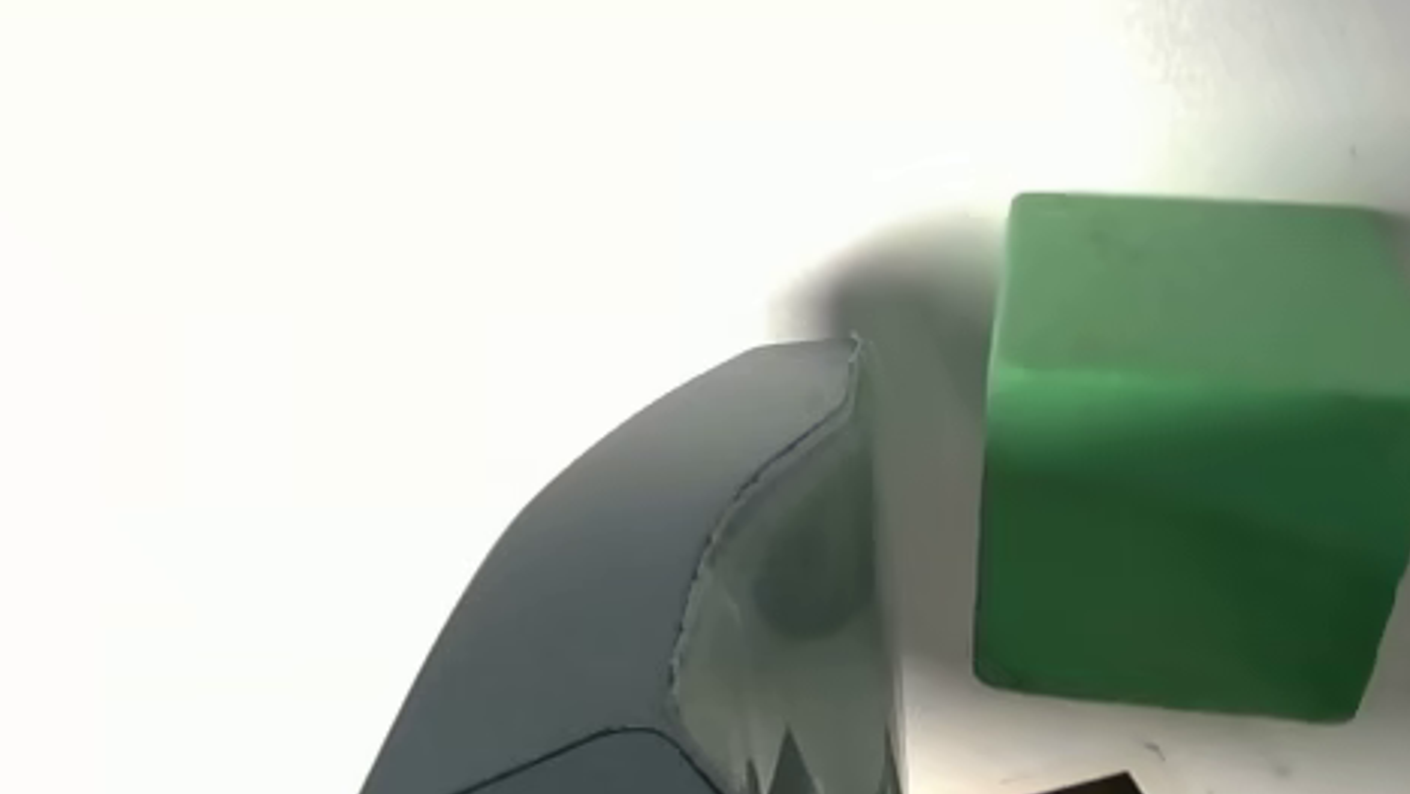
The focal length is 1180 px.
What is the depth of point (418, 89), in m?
0.140
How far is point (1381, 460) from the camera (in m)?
0.100
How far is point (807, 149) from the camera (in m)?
0.137
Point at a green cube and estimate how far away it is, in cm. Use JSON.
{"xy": [1218, 381], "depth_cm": 10.0}
